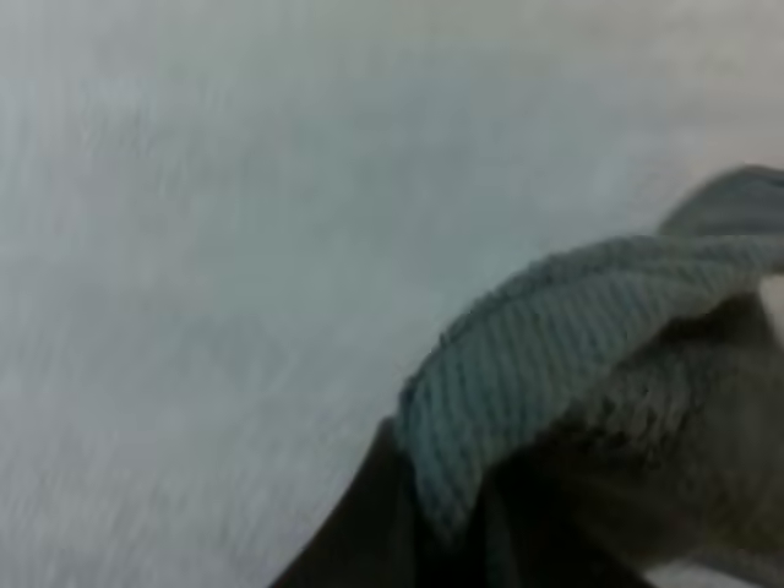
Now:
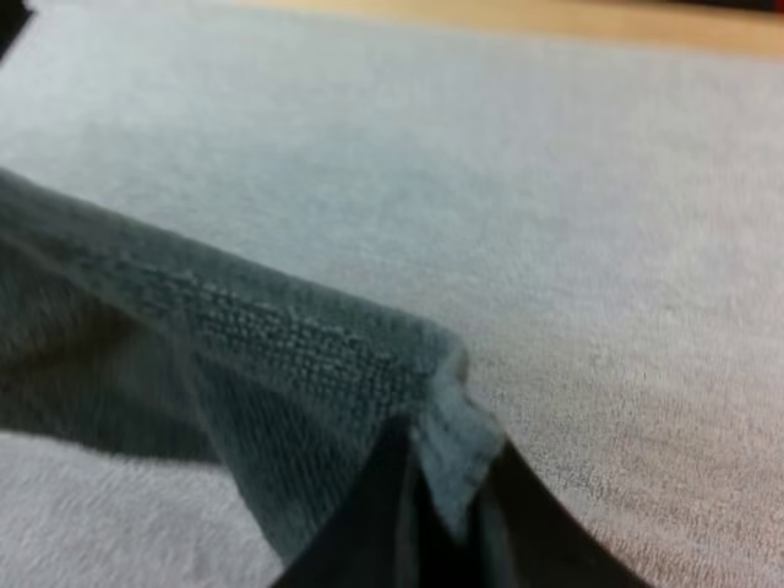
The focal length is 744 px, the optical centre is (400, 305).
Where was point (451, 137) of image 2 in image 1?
[326, 41]
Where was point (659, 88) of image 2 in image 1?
out of view
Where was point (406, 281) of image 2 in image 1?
[297, 246]
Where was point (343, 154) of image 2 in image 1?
[195, 86]
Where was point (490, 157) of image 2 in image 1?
[378, 61]
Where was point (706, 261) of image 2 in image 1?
[668, 165]
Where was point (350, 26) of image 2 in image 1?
out of view
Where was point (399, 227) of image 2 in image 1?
[279, 175]
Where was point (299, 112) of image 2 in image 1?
[132, 36]
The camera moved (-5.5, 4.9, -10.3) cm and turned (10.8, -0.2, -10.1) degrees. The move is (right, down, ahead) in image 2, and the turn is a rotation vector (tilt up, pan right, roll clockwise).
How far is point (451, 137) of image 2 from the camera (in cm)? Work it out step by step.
Match in image 1: (326, 41)
Lens distortion: small
With the camera's turn undone = (326, 41) rotated by (-10.8, 0.2, 10.1) degrees = (365, 182)
Parallax in x = 365 - 451 = -86 px
Pixels from centre = 365 - 400 = -35 px
Depth = (focal length * move right - pixels from centre * move ahead) / parallax = (744 * (-5.5) - (-35) * (-10.3)) / (-86) = (-4092 - 360.5) / (-86) = -4452.5 / (-86) = 51.8 cm
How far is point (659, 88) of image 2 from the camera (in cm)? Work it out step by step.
Match in image 1: out of view, so can't triangulate
Estimated depth ≈ 50.1 cm
